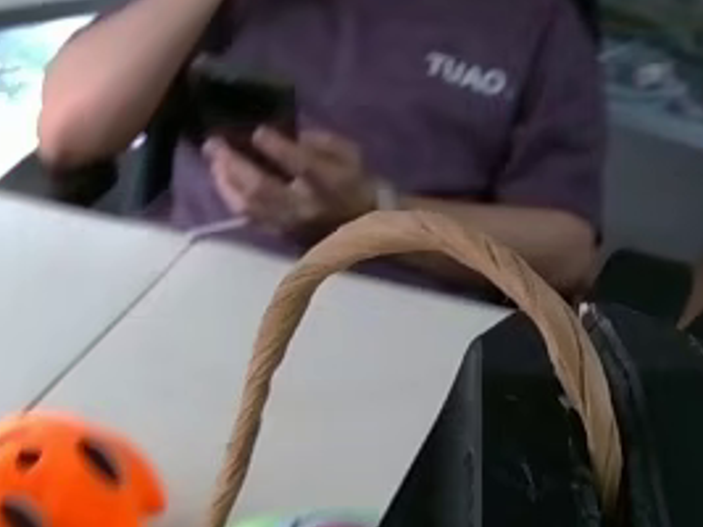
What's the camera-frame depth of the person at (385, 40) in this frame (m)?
1.013 m
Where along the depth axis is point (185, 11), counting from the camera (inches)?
39.2 in
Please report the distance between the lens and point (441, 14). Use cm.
101.6 cm
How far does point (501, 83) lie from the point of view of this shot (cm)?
100.5 cm
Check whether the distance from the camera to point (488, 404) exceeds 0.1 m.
no
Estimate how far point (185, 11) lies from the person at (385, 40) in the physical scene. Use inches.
7.5 in
